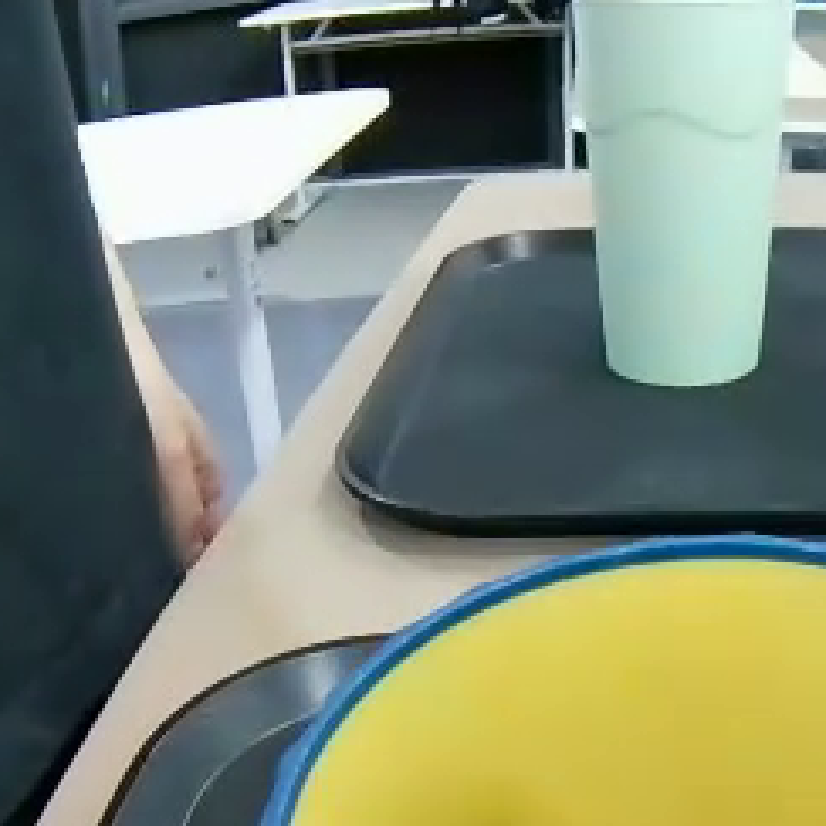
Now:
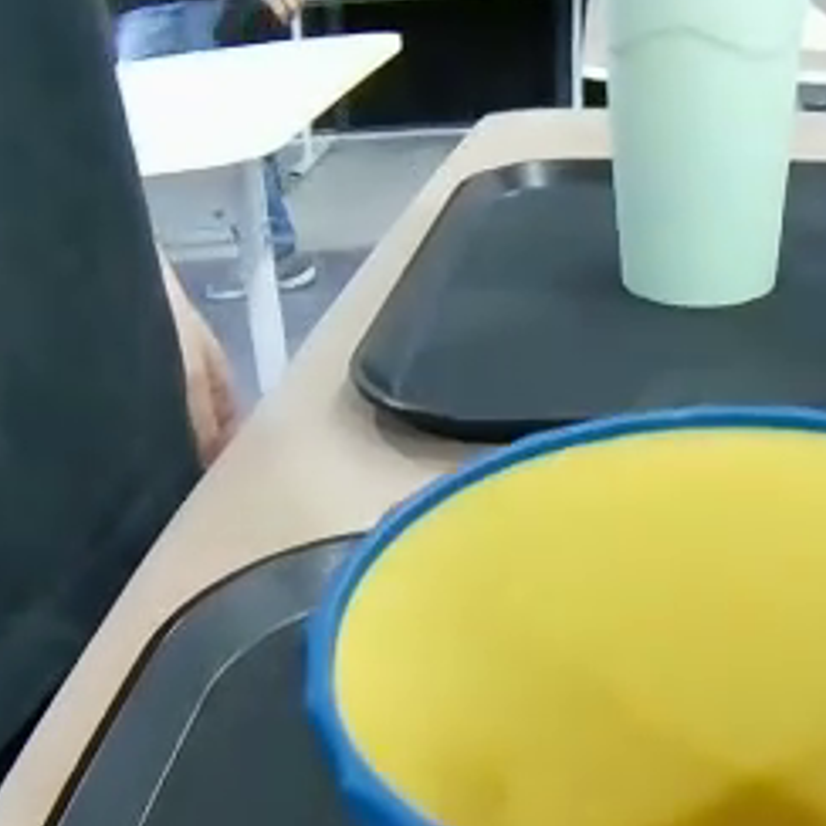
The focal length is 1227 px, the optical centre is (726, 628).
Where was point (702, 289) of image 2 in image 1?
[686, 369]
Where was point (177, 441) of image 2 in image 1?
[152, 541]
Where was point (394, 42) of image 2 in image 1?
[382, 98]
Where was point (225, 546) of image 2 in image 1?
[209, 653]
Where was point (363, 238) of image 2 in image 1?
[357, 287]
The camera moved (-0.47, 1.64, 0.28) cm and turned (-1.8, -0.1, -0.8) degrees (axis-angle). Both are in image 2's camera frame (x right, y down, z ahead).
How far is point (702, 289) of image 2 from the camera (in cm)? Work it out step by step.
Match in image 1: (686, 369)
Lens distortion: too large to triangulate
Depth by eye ≈ 49.1 cm
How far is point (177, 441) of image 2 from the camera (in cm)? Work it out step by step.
Match in image 1: (152, 541)
Lens distortion: too large to triangulate
Depth by eye ≈ 39.3 cm
